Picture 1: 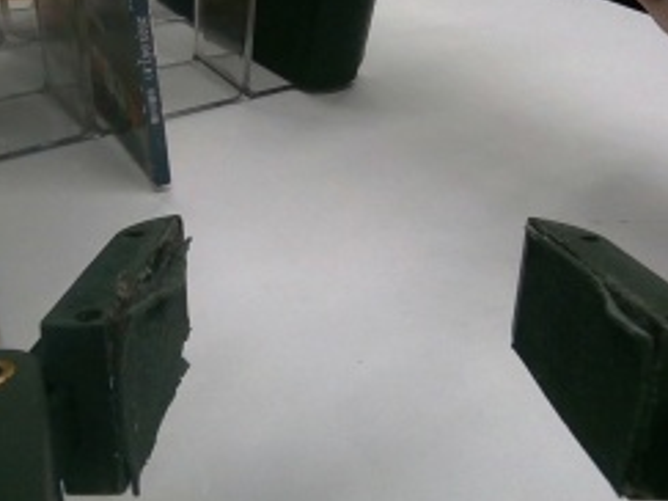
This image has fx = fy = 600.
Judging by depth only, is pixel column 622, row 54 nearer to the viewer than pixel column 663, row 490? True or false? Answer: False
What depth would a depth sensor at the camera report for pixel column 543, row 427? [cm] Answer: 19.6 cm
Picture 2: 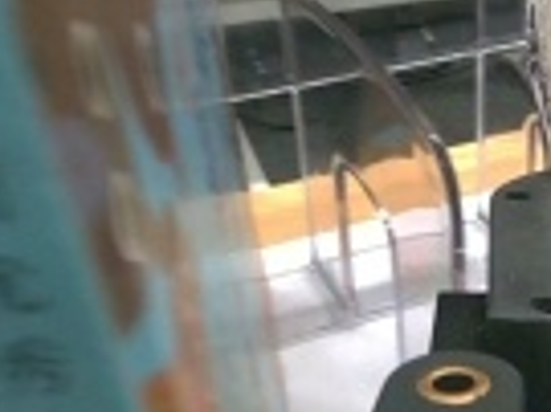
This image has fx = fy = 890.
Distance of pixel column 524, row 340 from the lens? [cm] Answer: 8.1 cm
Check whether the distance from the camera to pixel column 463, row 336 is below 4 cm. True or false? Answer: False
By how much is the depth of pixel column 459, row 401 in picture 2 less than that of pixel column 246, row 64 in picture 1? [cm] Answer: 25.7 cm
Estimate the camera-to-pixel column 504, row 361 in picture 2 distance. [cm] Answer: 8.2 cm
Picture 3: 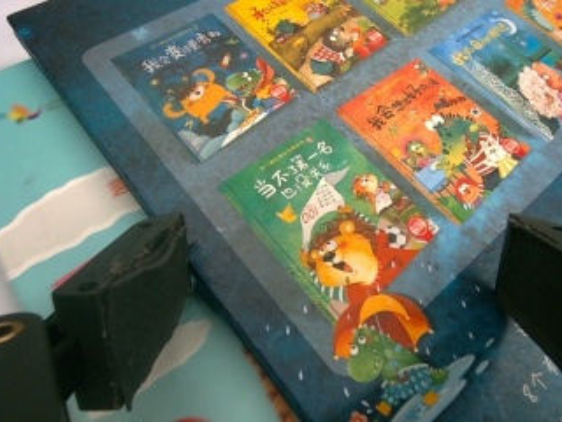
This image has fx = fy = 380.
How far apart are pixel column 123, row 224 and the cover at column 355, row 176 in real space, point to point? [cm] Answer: 7.1 cm
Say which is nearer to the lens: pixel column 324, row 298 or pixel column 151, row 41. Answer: Pixel column 324, row 298
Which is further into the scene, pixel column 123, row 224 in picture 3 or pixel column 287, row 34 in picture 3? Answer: Pixel column 287, row 34 in picture 3
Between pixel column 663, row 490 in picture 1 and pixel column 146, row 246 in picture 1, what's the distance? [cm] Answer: 7.7 cm
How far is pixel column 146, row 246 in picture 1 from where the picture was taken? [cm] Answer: 8.9 cm
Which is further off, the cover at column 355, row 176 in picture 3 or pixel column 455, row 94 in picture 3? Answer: Pixel column 455, row 94 in picture 3
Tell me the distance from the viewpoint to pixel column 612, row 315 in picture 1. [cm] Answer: 8.0 cm
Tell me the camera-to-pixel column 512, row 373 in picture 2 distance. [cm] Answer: 7.6 cm
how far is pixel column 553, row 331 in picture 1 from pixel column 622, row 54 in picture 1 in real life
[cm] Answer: 44.8 cm
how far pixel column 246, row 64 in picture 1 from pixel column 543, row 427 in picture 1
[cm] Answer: 23.9 cm
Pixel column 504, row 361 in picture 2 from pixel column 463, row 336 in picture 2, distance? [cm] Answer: 1.1 cm
